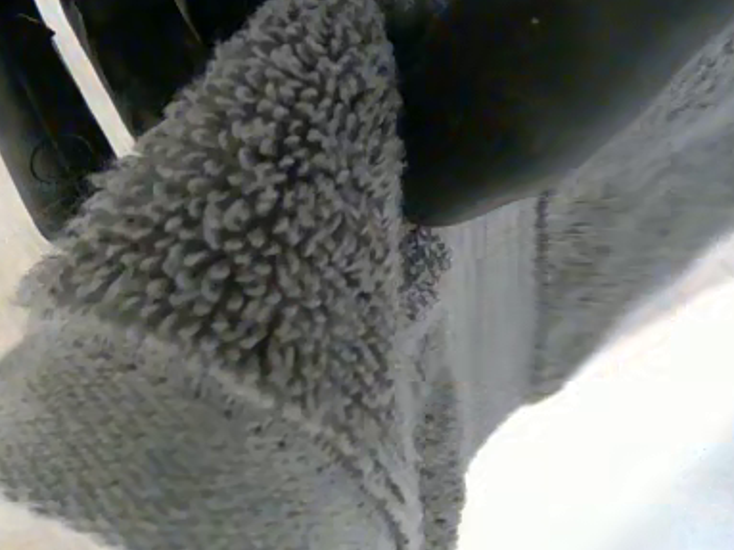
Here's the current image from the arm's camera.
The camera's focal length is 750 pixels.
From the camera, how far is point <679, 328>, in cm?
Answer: 68.2 cm
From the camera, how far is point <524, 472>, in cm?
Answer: 55.8 cm
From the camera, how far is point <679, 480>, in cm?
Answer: 48.4 cm
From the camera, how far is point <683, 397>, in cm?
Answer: 57.3 cm
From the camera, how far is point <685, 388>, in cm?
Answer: 58.7 cm
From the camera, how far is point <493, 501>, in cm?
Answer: 53.7 cm
